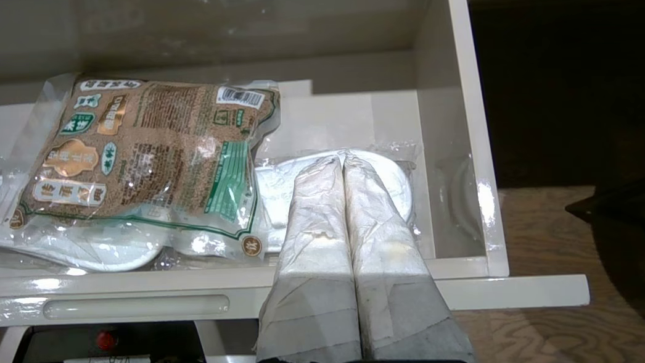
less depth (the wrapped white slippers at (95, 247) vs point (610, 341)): the wrapped white slippers at (95, 247)
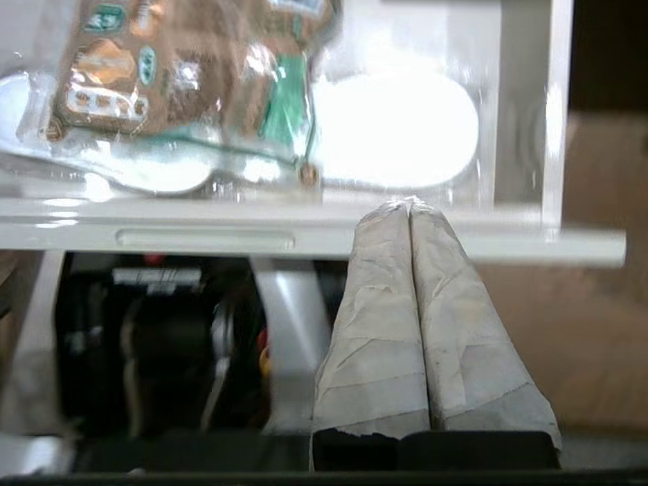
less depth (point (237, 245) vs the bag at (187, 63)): point (237, 245)
